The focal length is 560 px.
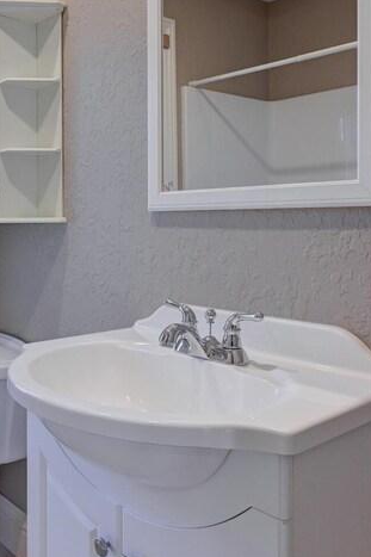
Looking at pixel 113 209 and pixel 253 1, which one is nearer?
pixel 253 1

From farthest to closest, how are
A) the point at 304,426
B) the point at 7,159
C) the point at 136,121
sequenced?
1. the point at 7,159
2. the point at 136,121
3. the point at 304,426

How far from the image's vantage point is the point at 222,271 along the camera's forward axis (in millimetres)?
1307

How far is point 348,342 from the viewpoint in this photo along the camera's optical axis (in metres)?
1.09

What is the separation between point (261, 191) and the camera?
1.19 meters

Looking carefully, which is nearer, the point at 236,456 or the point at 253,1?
the point at 236,456

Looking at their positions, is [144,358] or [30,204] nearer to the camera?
[144,358]

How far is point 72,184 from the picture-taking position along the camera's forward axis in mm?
1681

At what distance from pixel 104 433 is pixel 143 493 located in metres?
0.19

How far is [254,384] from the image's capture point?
110cm

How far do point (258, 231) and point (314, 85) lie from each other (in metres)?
0.32

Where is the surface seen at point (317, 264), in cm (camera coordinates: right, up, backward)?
(25, 3, -114)

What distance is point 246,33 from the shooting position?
4.03 ft

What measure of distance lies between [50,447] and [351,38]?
98 cm

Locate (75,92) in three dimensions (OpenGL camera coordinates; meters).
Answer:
(-0.33, 0.57, -1.64)

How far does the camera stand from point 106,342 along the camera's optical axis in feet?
4.29

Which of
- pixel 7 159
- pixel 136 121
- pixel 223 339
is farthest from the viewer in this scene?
pixel 7 159

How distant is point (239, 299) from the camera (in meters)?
1.28

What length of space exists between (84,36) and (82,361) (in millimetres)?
965

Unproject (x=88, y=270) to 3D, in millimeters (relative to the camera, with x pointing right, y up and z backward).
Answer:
(-289, 27, -1643)

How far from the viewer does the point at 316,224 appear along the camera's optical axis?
1.14 metres

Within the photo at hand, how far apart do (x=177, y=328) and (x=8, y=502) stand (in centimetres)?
121

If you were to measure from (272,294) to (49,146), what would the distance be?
3.09 feet
